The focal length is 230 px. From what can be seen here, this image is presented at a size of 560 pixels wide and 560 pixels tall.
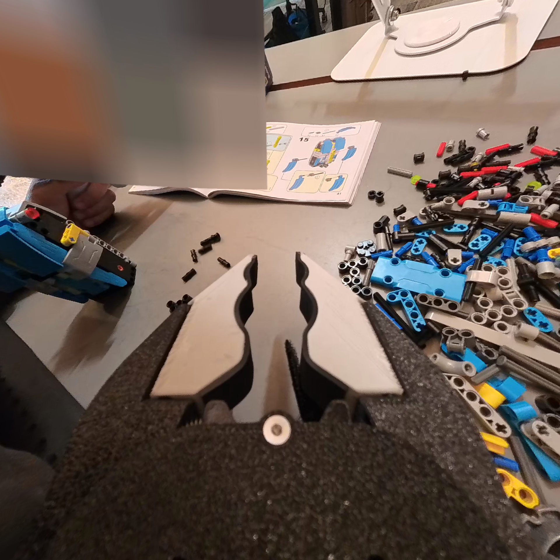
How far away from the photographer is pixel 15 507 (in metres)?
0.15

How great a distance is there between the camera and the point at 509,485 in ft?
0.35

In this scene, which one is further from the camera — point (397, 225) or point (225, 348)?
point (397, 225)

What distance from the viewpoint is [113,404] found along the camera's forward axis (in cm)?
6.0

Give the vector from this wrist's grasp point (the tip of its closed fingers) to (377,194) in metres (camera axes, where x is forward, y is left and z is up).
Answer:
(0.063, -0.090, 0.063)

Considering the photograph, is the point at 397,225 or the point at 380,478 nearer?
the point at 380,478

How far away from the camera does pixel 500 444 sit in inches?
4.31

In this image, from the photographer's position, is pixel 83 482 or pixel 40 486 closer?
pixel 83 482

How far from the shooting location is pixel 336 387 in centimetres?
6.5

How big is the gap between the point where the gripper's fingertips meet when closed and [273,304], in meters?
0.06

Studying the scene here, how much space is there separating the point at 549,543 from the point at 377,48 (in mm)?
512

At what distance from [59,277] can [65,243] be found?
0.04m

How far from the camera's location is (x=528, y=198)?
167 millimetres

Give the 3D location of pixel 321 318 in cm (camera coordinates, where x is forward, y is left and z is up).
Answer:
(8.7, -1.5, -1.4)

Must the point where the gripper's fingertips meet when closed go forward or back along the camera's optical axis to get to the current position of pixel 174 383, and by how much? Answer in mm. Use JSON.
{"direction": "back", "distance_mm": 87}

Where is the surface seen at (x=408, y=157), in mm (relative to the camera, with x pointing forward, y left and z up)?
(232, -127, 120)

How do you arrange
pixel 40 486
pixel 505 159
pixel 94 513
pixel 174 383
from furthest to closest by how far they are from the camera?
pixel 505 159 > pixel 40 486 > pixel 174 383 > pixel 94 513

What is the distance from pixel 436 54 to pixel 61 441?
55.4cm

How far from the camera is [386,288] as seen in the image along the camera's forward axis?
0.18m

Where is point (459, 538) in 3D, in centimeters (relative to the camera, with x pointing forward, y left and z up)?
(3.8, -2.9, -4.2)

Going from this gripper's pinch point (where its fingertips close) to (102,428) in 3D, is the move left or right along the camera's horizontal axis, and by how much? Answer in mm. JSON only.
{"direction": "left", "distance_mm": 41}

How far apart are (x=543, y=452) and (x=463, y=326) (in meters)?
0.06

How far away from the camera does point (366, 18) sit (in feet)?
5.84

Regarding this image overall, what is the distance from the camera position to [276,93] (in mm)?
390

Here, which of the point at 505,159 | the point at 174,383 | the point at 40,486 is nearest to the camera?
the point at 174,383

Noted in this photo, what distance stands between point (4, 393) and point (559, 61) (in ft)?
2.03

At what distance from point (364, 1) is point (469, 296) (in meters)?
2.58
